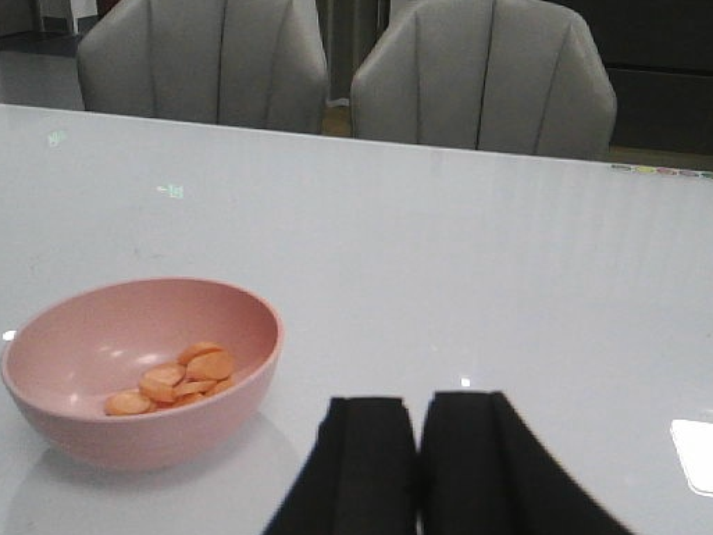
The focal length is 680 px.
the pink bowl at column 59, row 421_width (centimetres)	12
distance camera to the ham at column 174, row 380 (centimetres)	39
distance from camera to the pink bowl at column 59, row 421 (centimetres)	30
